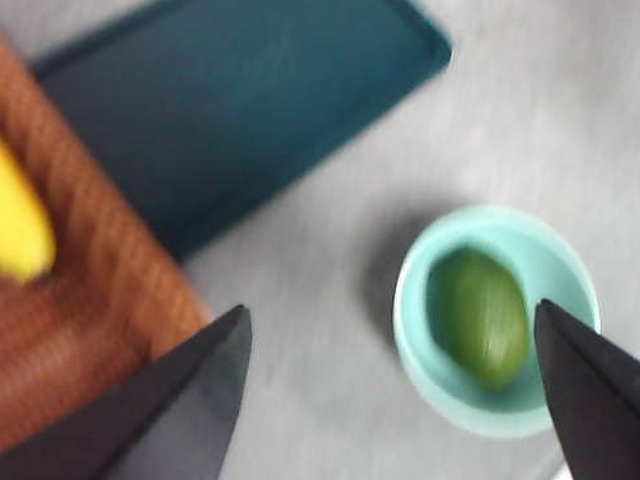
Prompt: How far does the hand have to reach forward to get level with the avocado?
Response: Ignoring sideways offset, the avocado is ahead of the fingertips along the approach axis by 19.3 cm.

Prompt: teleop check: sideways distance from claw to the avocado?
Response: The lateral shift required before the jaws line up with the avocado is 4.7 cm right.

